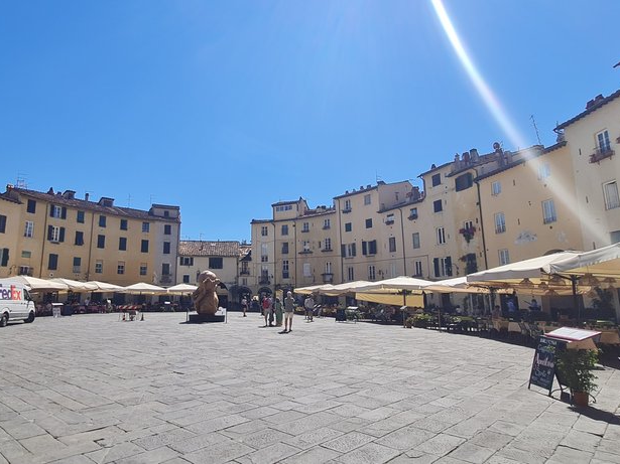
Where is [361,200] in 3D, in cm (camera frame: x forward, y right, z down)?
(4783, 516, -345)

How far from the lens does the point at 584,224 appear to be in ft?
83.0

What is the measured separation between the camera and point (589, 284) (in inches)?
580

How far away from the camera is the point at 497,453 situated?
14.3ft

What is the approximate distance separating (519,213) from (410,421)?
89.6ft

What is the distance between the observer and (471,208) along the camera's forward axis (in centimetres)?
3429

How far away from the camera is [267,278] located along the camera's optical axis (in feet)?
182

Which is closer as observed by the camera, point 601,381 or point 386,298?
point 601,381

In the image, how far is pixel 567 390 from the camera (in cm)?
775

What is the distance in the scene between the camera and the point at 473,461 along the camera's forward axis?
409 cm

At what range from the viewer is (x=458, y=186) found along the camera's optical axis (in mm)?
35968

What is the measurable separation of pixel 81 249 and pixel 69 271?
2.78 meters

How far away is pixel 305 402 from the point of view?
585cm

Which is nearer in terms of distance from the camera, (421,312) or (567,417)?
(567,417)

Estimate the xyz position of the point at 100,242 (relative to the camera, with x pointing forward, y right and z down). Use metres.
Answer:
(43.17, -23.37, 1.10)

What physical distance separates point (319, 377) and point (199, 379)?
2.12 m

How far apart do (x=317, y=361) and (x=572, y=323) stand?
9.61 metres

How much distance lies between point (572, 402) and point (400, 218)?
119ft

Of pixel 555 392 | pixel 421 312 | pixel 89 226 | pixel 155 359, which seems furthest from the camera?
pixel 89 226

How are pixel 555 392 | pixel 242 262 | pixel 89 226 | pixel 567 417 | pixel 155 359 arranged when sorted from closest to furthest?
pixel 567 417, pixel 555 392, pixel 155 359, pixel 89 226, pixel 242 262

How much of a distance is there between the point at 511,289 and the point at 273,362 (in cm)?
1280

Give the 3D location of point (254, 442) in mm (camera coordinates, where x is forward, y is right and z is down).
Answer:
(4156, -577, 2101)

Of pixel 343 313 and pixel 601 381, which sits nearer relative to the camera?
pixel 601 381
